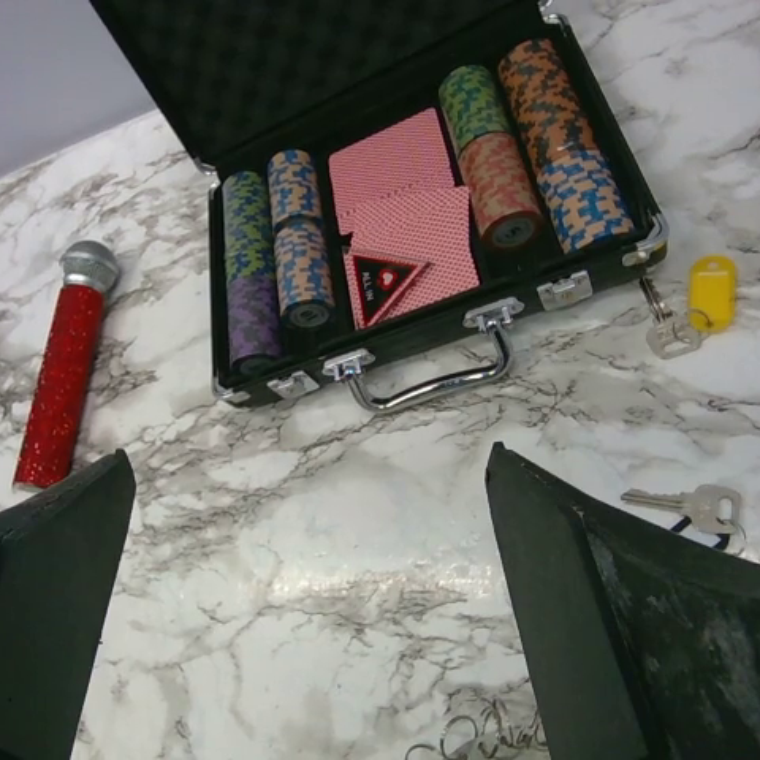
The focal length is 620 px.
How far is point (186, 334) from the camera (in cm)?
52.5
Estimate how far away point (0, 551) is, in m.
0.091
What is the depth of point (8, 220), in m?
0.741
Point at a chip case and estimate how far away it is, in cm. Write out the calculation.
Pixel: (298, 64)
Edge pixels: (209, 218), (603, 92)
Size in pixels = sqrt((603 - 209)^2 + (218 - 92)^2) = 414 px
True size: about 30.2 cm
Depth = focal length * true size / size in pixels = 620 * 30.2 / 414 = 45.2 cm
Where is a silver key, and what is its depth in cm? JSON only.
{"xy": [691, 507], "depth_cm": 31.0}
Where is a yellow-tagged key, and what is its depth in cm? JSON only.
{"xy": [697, 296], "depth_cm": 34.3}
